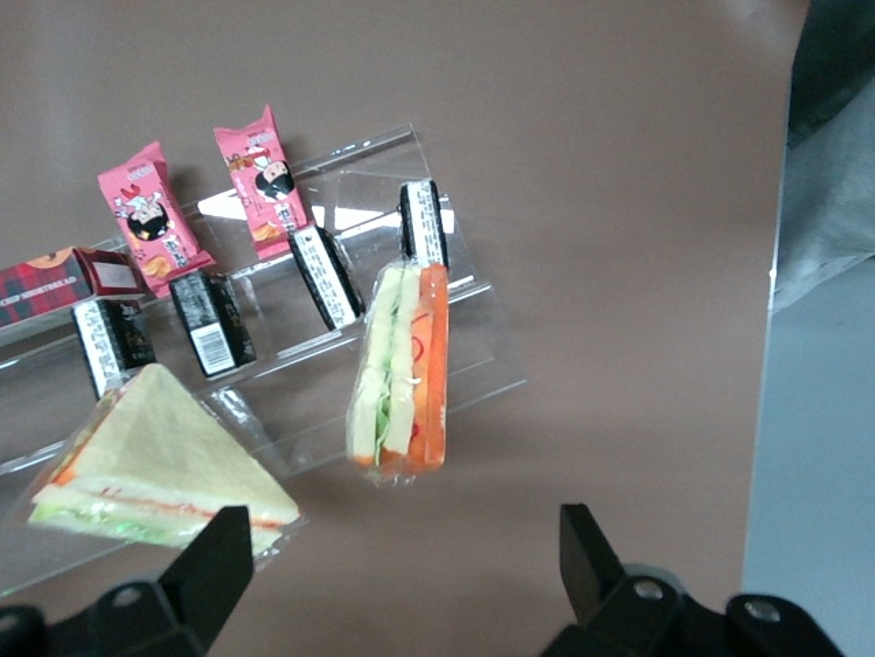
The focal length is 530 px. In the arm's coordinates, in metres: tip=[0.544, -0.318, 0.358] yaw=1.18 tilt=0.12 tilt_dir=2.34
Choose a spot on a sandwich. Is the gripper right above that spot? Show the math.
Sandwich: at (397, 418)
Spot straight below the gripper: (415, 426)
Error right in the image ≈ -0.010 m
Error up in the image ≈ 0.005 m
Image right, in the arm's axes = (cos(yaw), sin(yaw)) = (cos(1.18), sin(1.18)) = (0.381, 0.925)
Image up, in the arm's axes = (-sin(yaw), cos(yaw)) = (-0.925, 0.381)
Move = error right * image right + error up * image up = -0.010 * (0.381, 0.925) + 0.005 * (-0.925, 0.381) = (-0.008, -0.007) m
New position = tip + move = (0.544, -0.318) + (-0.008, -0.007) = (0.536, -0.325) m
Length of the move = sqrt((-0.008)^2 + (-0.007)^2) = 0.011 m
Lined up (within 0.02 m)? 0.011 < 0.02, so yes
